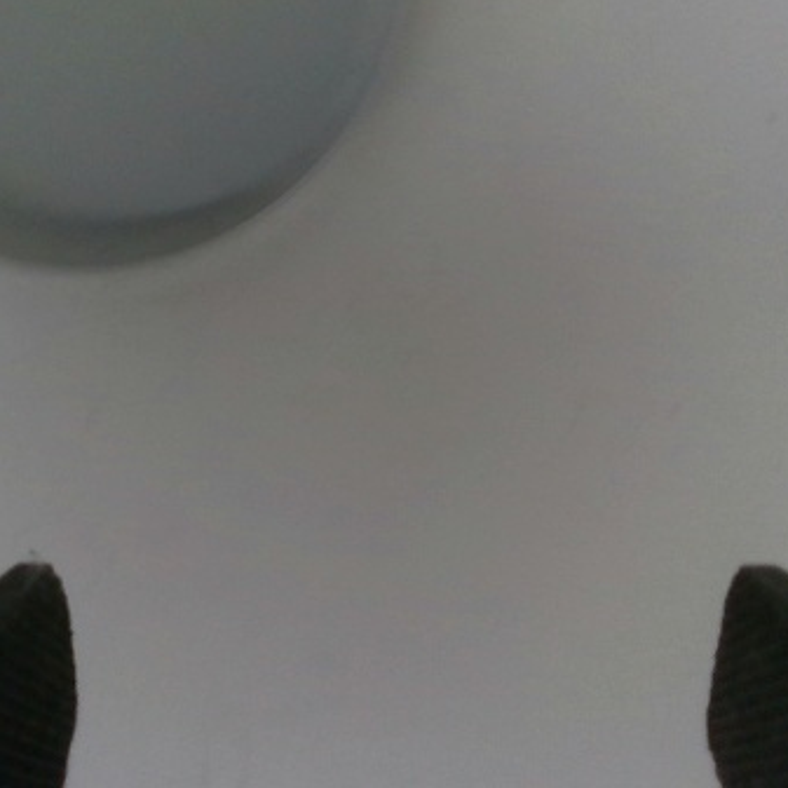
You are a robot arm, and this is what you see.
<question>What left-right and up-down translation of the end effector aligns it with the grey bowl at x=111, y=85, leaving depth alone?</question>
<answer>Lining up the fingers on the grey bowl means moving them 2.9 inches left and 1.6 inches up.</answer>
